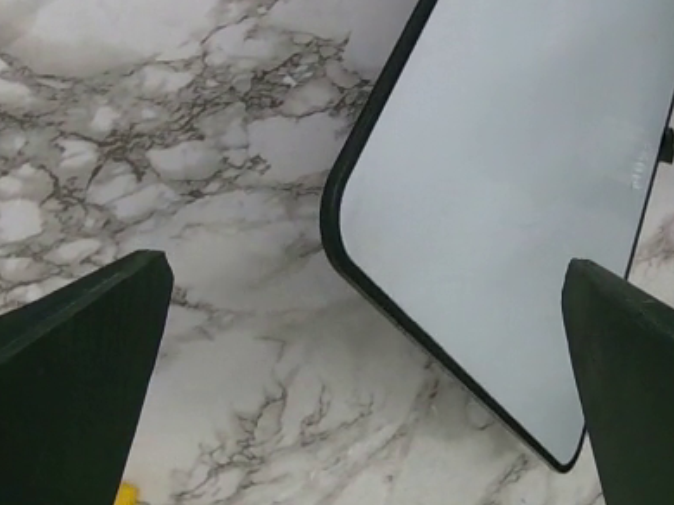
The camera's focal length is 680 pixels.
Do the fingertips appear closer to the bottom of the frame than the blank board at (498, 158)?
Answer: Yep
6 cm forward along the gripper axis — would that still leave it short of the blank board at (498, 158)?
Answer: Yep
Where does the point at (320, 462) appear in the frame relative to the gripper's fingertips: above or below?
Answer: Below
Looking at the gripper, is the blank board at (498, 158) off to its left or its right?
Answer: Right
